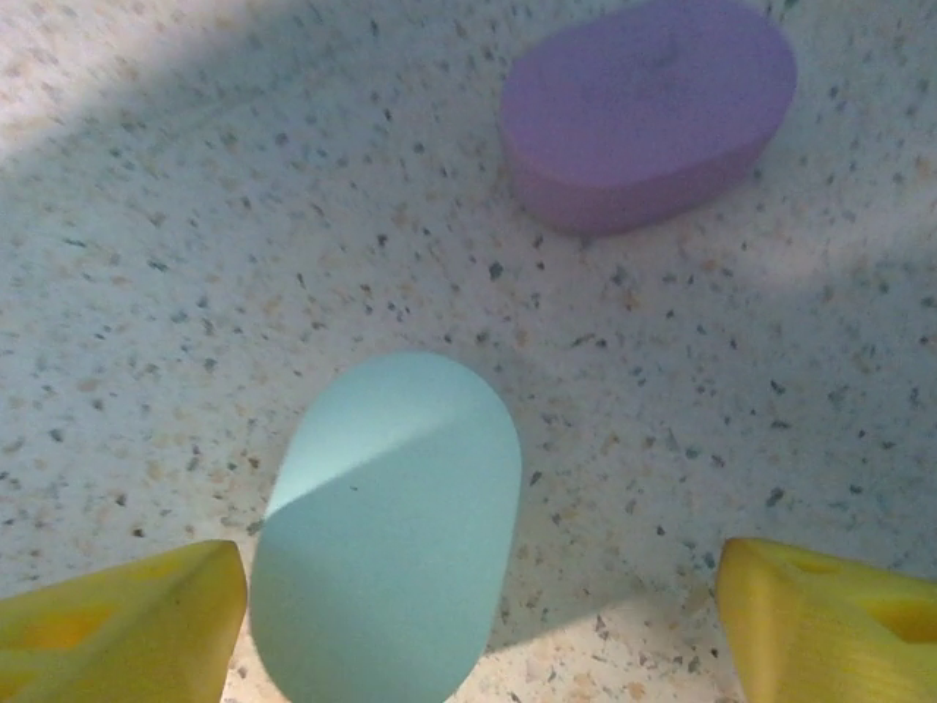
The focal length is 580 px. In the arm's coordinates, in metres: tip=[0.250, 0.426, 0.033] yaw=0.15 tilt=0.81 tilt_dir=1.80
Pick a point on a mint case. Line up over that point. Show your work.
Mint case: at (388, 527)
Where the gripper would land: (479, 570)
Offset right in the picture ≈ -0.014 m
Offset up in the picture ≈ 0.006 m
Picture right, in the arm's axes = (cos(yaw), sin(yaw)) = (cos(0.15), sin(0.15)) = (0.989, 0.149)
Picture up, in the arm's axes = (-sin(yaw), cos(yaw)) = (-0.149, 0.989)
Move = offset right * picture right + offset up * picture up = -0.014 * (0.989, 0.149) + 0.006 * (-0.149, 0.989) = (-0.015, 0.004) m
New position = tip + move = (0.250, 0.426) + (-0.015, 0.004) = (0.235, 0.430) m
Distance to move = sqrt((-0.015)^2 + 0.004^2) = 0.016 m
Lined up already (within 0.02 m)? 0.016 < 0.02, so yes
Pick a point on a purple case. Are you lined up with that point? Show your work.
Purple case: at (649, 110)
Where the gripper would land: (479, 570)
Offset right in the picture ≈ 0.034 m
Offset up in the picture ≈ 0.082 m
Picture right, in the arm's axes = (cos(yaw), sin(yaw)) = (cos(0.15), sin(0.15)) = (0.989, 0.149)
Picture up, in the arm's axes = (-sin(yaw), cos(yaw)) = (-0.149, 0.989)
Move = offset right * picture right + offset up * picture up = 0.034 * (0.989, 0.149) + 0.082 * (-0.149, 0.989) = (0.021, 0.086) m
New position = tip + move = (0.250, 0.426) + (0.021, 0.086) = (0.271, 0.512) m
Distance to move = sqrt(0.021^2 + 0.086^2) = 0.089 m
Lined up (within 0.02 m)? 0.089 >= 0.02, so no
